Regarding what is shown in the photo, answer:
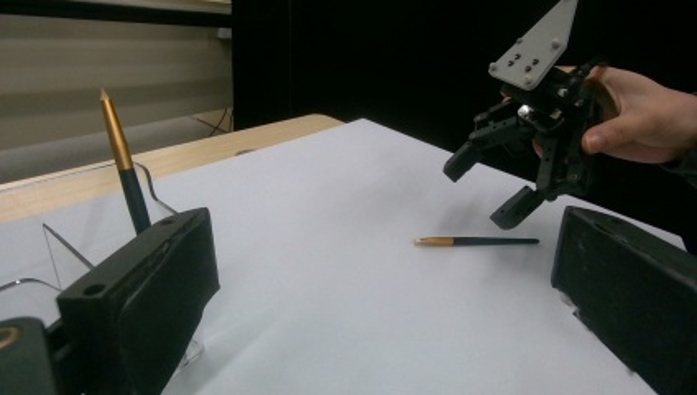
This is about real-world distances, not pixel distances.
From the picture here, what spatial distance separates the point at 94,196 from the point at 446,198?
1.200 ft

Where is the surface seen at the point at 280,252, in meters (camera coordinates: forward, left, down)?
(0.301, 0.058, 0.046)

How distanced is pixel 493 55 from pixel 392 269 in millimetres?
987

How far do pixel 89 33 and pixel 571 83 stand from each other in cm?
150.3

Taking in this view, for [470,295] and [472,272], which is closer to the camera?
[470,295]

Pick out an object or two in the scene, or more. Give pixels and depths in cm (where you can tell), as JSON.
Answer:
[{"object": "standing brush", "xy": [124, 165], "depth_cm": 17.7}, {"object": "clear holder", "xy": [66, 239]}]

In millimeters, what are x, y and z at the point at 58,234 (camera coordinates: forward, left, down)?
(156, 129, 16)

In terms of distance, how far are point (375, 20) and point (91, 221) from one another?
1.259 meters

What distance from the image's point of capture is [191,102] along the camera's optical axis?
5.540 feet

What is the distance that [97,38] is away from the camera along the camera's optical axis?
1247 millimetres

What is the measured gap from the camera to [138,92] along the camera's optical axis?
144.8 centimetres

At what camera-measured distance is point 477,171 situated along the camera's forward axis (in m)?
0.540

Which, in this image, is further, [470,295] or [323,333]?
[470,295]

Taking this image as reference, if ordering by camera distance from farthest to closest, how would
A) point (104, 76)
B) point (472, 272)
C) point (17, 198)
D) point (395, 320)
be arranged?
point (104, 76), point (472, 272), point (395, 320), point (17, 198)

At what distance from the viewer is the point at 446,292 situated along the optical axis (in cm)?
29.5

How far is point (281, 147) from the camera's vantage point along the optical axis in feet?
1.619

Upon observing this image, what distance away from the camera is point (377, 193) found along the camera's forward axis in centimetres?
42.5

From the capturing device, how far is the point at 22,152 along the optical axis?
1299 millimetres
